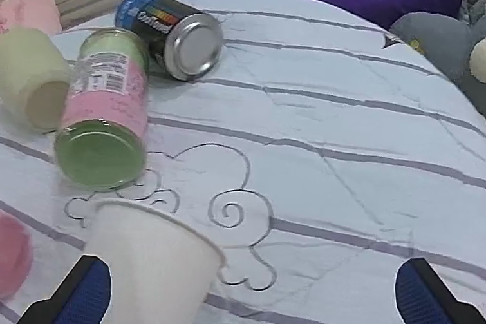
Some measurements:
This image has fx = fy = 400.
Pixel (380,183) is 0 mm above the table.
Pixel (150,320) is 45 mm above the table.
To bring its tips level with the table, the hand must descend 84 mm.
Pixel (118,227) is 64 mm above the table.
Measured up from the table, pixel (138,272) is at 57 mm.
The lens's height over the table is 201 mm.
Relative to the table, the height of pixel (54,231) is 0 mm.
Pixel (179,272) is 49 mm above the table.
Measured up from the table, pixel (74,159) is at 33 mm.
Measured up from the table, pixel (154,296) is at 50 mm.
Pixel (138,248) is 61 mm above the table.
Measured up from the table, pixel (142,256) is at 59 mm.
